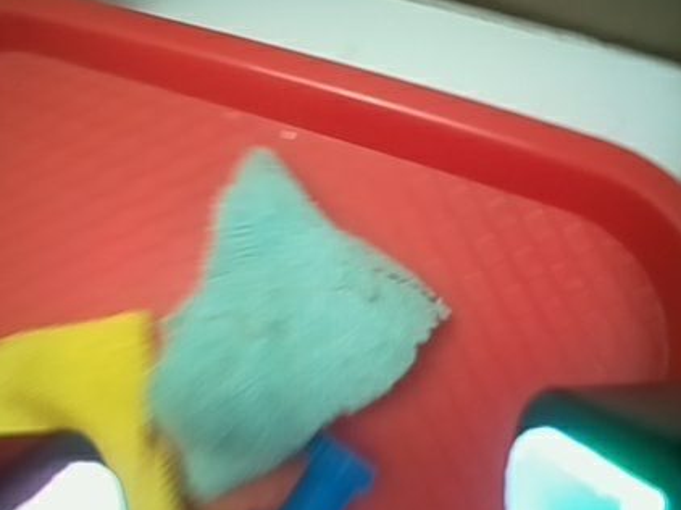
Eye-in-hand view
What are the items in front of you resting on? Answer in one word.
Tray
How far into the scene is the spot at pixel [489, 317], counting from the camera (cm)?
Around 15.5 centimeters.
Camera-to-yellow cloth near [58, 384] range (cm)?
It's 14.9 centimeters away.
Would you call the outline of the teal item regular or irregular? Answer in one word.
Irregular
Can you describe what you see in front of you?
A crumpled teal cloth lies on a red tray with a raised rim. A yellow piece of material and a small blue object are partly visible near it, and the tips of my gripper show at the bottom corners. Beyond the tray is a pale surface.
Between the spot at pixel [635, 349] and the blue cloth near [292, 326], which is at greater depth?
The spot at pixel [635, 349] lies farther out.
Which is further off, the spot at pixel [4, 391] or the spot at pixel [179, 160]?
The spot at pixel [179, 160], it's more distant.
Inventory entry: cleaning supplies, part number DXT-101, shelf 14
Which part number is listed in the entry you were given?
Part number DXT-101
